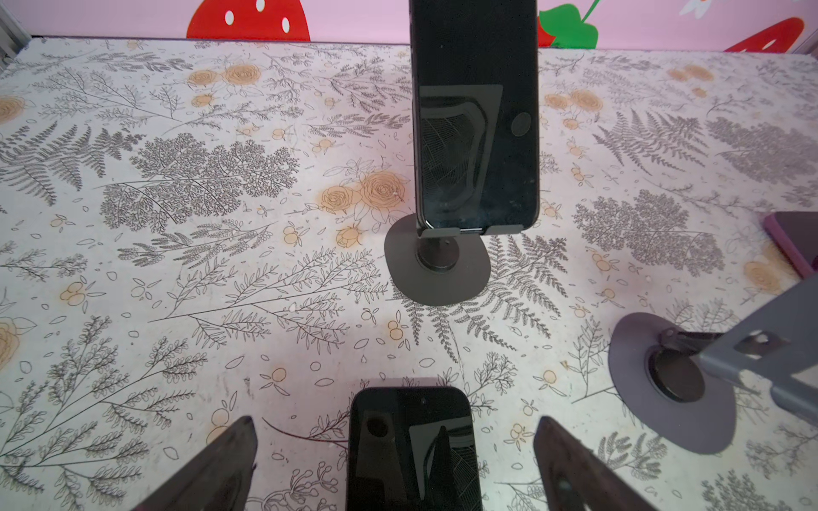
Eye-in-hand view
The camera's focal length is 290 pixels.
- which way from the phone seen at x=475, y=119 is the gripper in the image, left or right?
= left
- Quick check: is the round-based stand seen at x=439, y=268 more than 0.019 metres off the gripper's aim line?
= yes
- Which vertical direction in the image should the gripper move in to avoid contact with the phone?
= down
